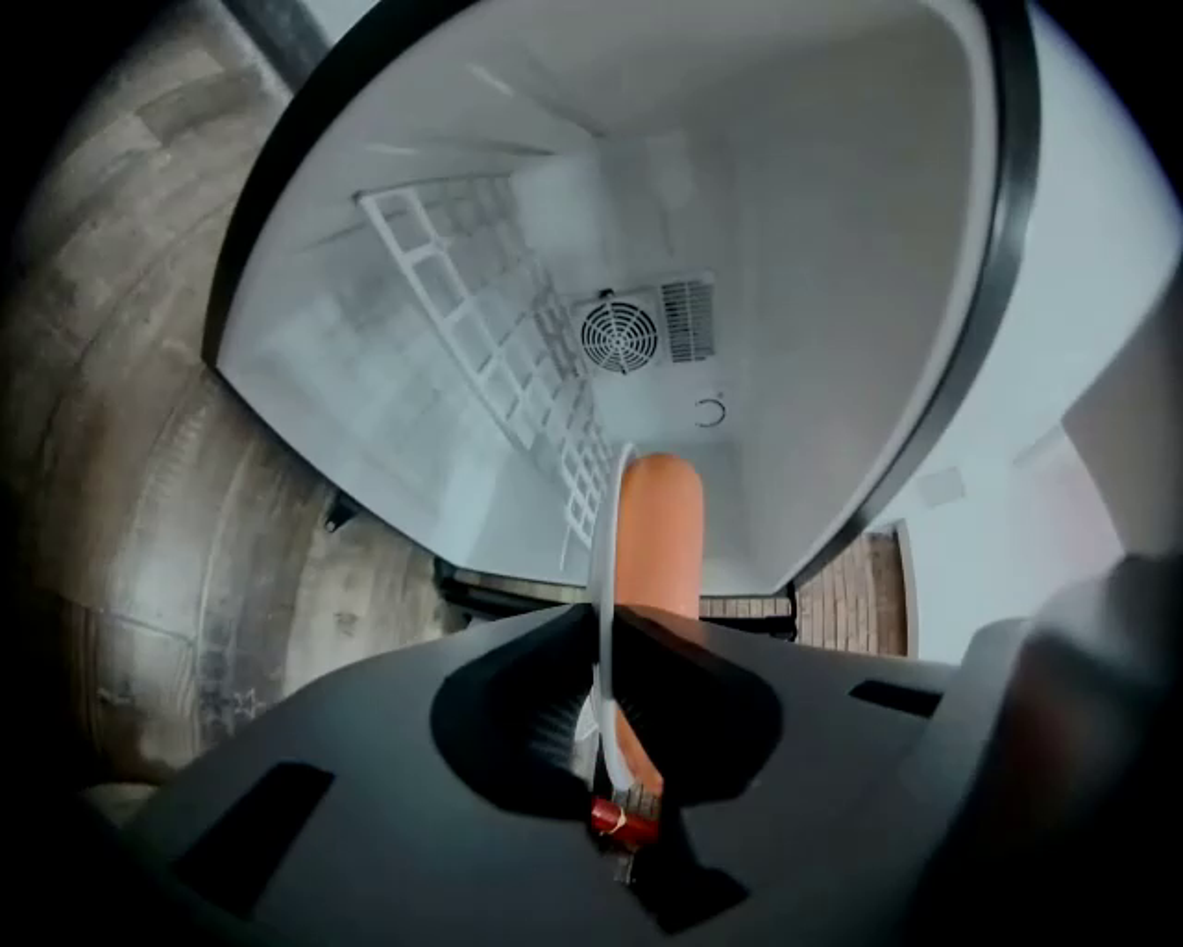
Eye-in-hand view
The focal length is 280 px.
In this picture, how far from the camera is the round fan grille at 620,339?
About 27.8 cm.
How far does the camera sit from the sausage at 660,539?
About 11.9 cm.
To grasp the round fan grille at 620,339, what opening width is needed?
About 7.8 cm.
